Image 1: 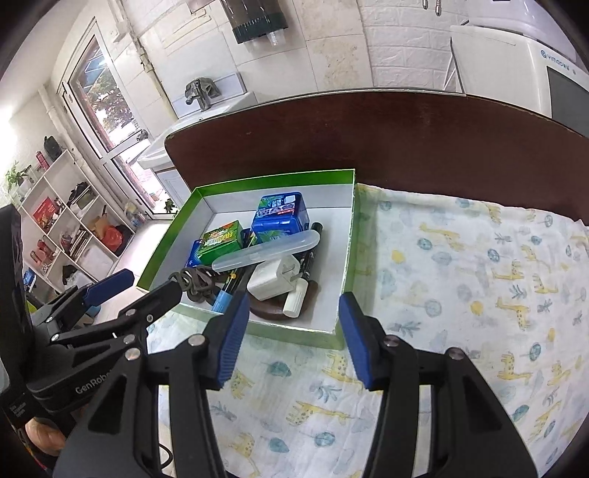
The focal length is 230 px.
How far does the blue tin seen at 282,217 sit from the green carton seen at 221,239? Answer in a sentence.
That's roughly 94mm.
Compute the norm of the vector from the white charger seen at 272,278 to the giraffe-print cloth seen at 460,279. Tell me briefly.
Around 211mm, point to point.
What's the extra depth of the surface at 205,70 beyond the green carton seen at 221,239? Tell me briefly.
Around 357mm, I think.
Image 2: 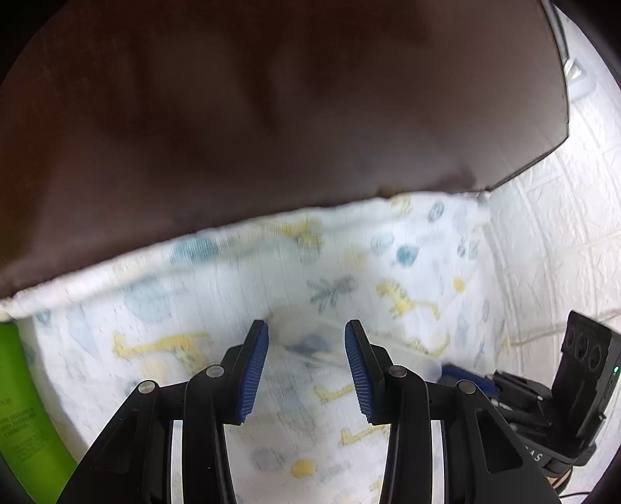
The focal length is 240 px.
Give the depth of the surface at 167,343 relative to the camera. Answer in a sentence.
It's roughly 112mm from the lens.
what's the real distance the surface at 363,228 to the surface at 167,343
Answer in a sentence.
It's about 147mm.
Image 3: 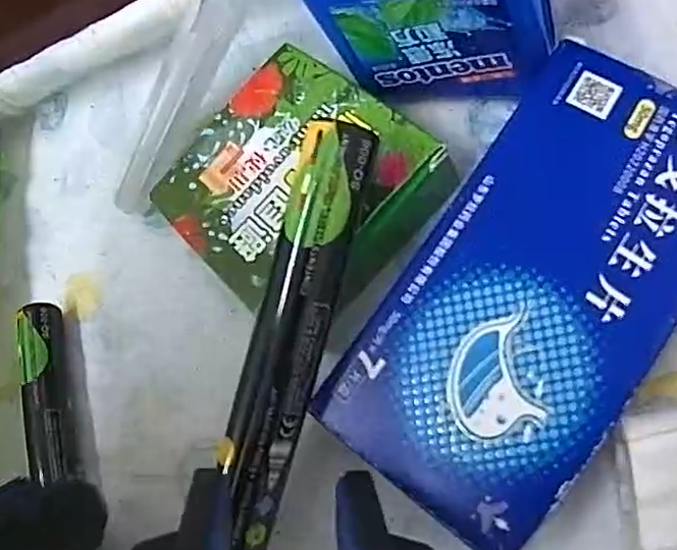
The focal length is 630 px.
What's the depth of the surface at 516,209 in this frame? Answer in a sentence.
That's 131mm.
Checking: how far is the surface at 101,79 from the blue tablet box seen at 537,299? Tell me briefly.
Best guess: 198mm.
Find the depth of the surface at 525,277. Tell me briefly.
Approximately 126mm.
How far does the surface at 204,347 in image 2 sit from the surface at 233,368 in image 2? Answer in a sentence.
That's roughly 56mm.
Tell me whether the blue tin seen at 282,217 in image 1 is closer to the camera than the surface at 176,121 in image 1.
yes
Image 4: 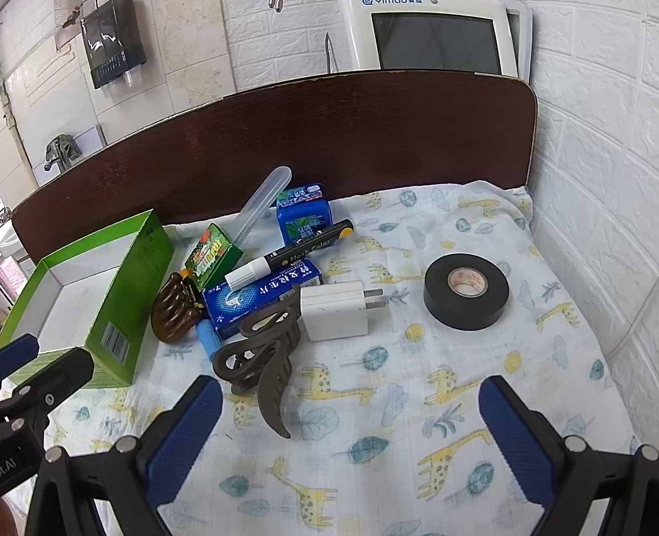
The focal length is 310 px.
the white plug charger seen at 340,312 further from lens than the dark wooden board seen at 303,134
no
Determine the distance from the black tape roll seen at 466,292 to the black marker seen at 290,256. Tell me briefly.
159mm
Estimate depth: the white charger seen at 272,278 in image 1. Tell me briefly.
Estimated at 223mm.
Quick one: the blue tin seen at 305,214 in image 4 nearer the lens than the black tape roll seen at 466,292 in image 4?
no
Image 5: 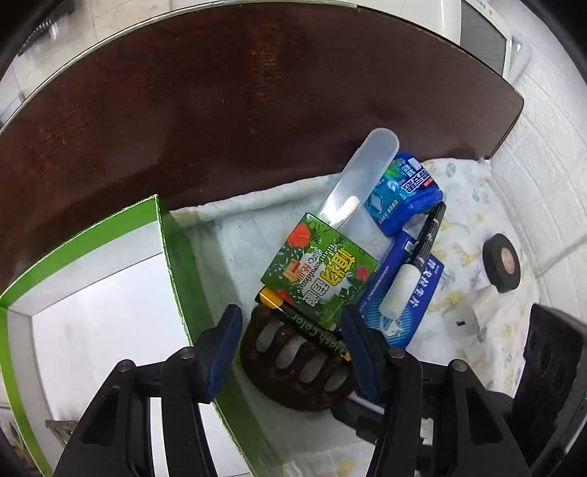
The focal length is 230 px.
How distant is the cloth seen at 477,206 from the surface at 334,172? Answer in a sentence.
The distance is about 238mm.
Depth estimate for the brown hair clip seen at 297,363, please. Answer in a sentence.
The camera is 172mm from the brown hair clip seen at 297,363.
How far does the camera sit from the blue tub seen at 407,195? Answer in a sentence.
The blue tub seen at 407,195 sits about 209mm away.
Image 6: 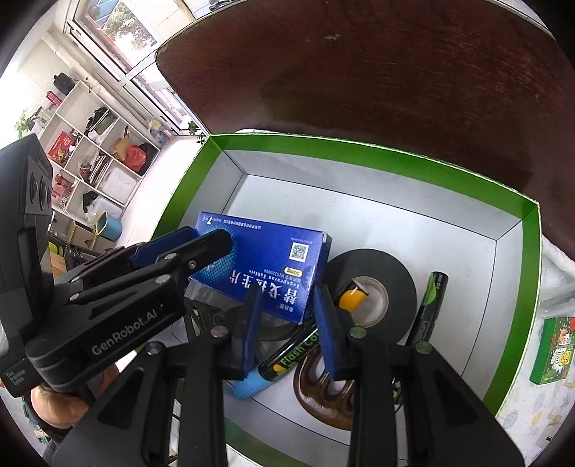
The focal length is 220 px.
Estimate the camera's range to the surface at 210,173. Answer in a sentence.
I'd estimate 213mm.
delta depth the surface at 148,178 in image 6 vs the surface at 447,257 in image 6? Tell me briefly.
Something like 1447mm.
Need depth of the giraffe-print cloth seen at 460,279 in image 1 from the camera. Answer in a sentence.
The camera is 206mm from the giraffe-print cloth seen at 460,279 in image 1.
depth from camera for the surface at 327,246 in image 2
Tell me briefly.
Roughly 155mm from the viewpoint.
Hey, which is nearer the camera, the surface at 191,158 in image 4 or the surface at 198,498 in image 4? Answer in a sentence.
That would be the surface at 198,498 in image 4.
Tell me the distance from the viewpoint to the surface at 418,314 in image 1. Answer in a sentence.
It's roughly 202mm from the lens.
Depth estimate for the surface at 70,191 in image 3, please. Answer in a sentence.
The camera is 231mm from the surface at 70,191 in image 3.
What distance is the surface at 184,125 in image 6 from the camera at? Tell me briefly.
Roughly 1567mm from the viewpoint.
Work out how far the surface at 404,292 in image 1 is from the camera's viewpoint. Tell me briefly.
222mm.
